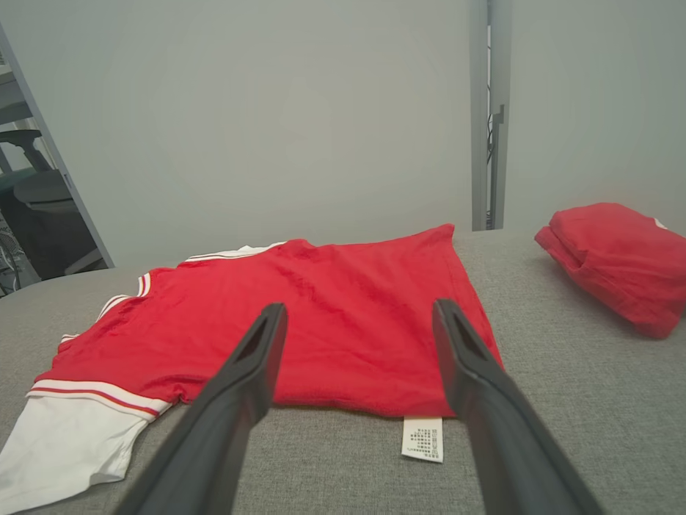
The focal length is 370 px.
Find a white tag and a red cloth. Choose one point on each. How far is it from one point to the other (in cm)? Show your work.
White tag: pixel (422, 442), depth ≈ 22.7 cm
Red cloth: pixel (637, 266), depth ≈ 27.7 cm
Difference across the image ≈ 20.6 cm
Depth difference = 27.7 - 22.7 = 5.0 cm
Total distance = √(difference across the image² + depth difference²) = √(20.6² + 5.0²) = 21.2 cm
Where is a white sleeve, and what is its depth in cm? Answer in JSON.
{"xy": [70, 444], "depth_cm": 26.4}
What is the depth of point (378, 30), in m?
0.674
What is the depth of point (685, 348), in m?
0.262
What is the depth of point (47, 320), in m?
0.453
